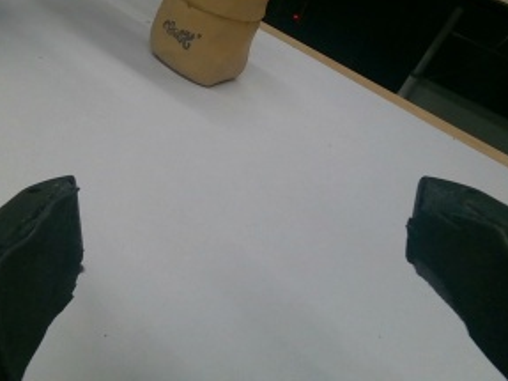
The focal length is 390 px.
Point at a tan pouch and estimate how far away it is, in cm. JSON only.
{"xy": [207, 18], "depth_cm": 28.2}
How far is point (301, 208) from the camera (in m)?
0.230
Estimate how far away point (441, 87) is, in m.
1.529
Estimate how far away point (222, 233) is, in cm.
19.6
